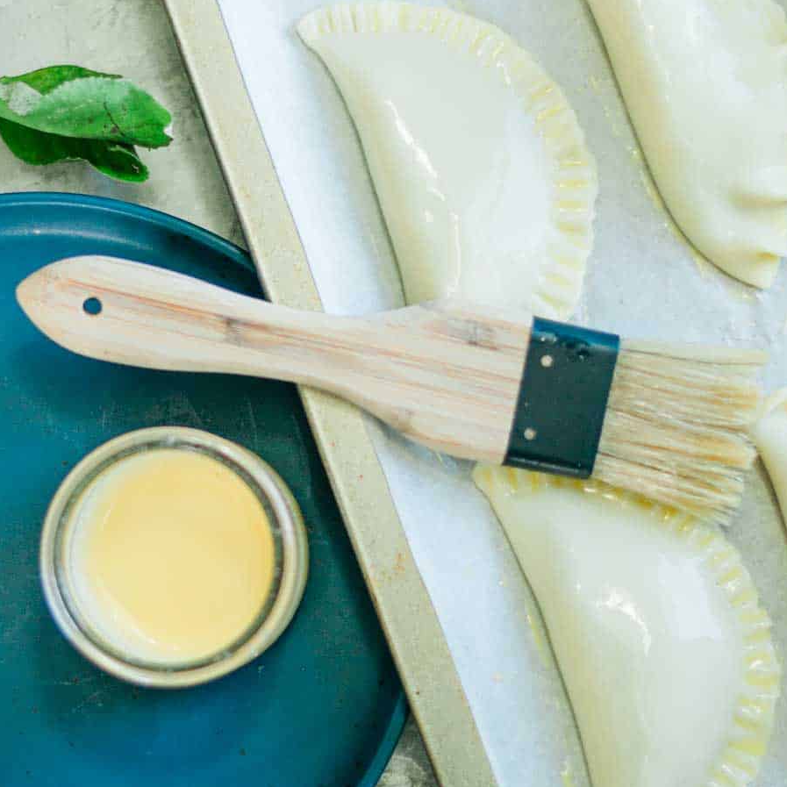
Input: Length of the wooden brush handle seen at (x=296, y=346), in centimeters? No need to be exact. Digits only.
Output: 15
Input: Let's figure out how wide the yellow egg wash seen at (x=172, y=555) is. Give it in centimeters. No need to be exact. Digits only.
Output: 7
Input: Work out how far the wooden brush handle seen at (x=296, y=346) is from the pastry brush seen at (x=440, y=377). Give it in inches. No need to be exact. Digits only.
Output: 2
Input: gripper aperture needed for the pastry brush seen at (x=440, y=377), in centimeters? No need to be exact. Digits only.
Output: 4
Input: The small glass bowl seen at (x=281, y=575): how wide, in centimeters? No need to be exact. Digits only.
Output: 8
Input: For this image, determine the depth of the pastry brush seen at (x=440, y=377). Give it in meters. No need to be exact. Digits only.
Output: 0.53
